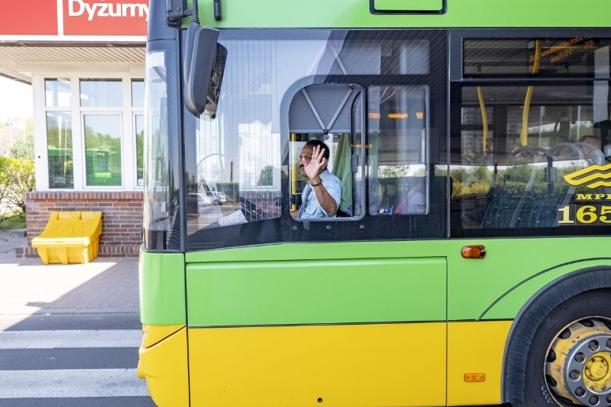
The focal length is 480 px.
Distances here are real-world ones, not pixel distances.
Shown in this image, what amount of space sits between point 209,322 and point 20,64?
910 cm

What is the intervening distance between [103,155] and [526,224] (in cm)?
900

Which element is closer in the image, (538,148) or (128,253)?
(538,148)

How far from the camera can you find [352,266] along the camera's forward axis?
295 centimetres

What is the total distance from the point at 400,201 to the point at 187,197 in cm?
132

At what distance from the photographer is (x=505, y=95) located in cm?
303

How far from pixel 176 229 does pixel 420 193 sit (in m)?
1.53

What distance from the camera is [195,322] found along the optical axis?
289cm

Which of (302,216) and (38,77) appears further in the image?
(38,77)

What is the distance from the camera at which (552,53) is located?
304 cm

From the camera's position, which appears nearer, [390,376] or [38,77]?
[390,376]

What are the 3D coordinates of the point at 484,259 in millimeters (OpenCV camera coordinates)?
(1125, 354, 3013)

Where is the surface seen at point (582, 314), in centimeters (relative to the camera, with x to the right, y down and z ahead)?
(178, 71, 308)

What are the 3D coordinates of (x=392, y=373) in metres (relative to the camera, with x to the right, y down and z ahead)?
(0.54, 1.06, 2.99)

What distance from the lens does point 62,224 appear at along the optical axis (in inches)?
369

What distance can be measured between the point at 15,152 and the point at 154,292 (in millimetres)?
28156

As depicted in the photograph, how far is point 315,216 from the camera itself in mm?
3000

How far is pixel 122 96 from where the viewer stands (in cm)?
983

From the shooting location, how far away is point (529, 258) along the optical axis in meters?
3.03

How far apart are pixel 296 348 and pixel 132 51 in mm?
7521

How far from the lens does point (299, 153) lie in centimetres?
296
